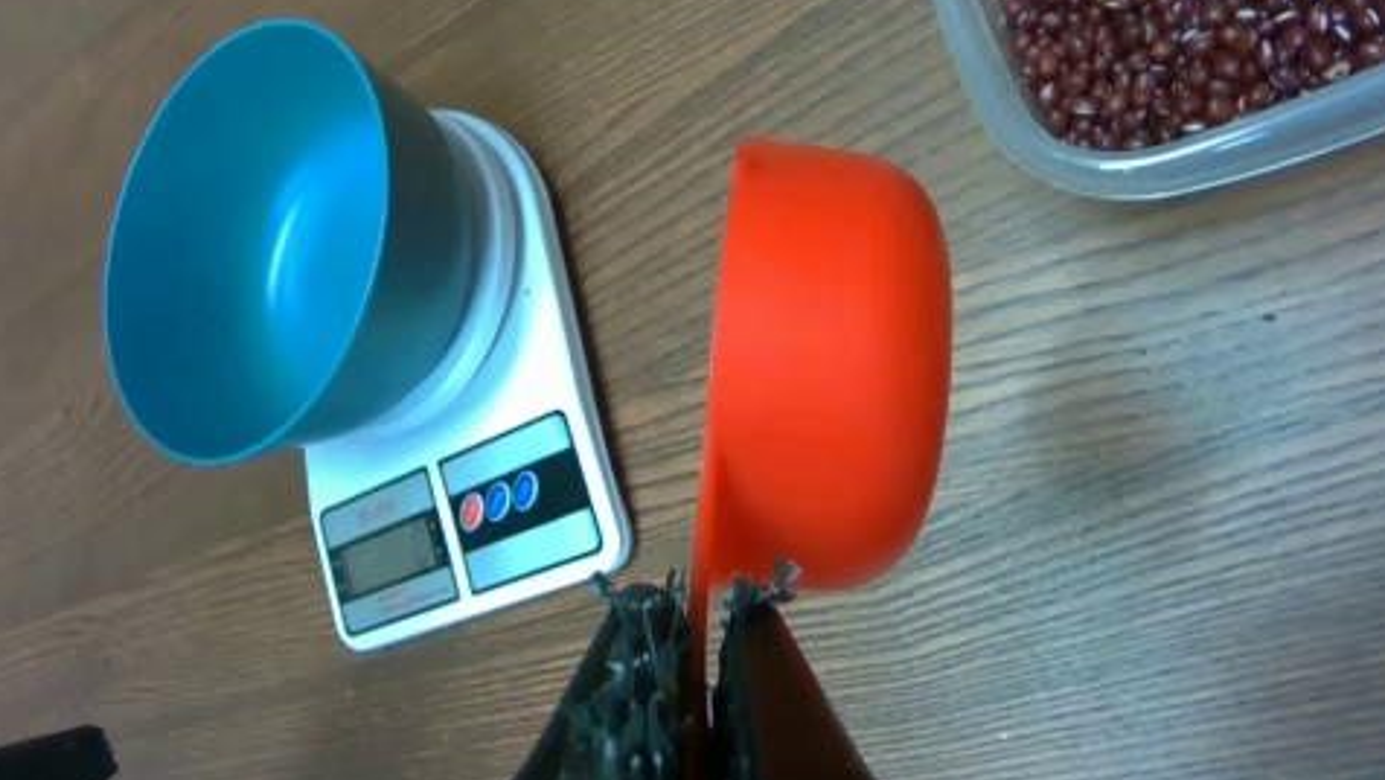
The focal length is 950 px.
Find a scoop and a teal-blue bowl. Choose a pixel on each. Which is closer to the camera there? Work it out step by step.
Scoop: at (833, 301), depth ≈ 10.7 cm
Teal-blue bowl: at (283, 301), depth ≈ 41.9 cm
Depths: 10.7 < 41.9
Closer: scoop
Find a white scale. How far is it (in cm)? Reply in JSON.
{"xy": [467, 502], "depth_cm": 37.6}
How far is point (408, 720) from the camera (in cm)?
39.6
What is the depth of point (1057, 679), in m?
0.28
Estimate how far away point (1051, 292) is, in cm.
29.9
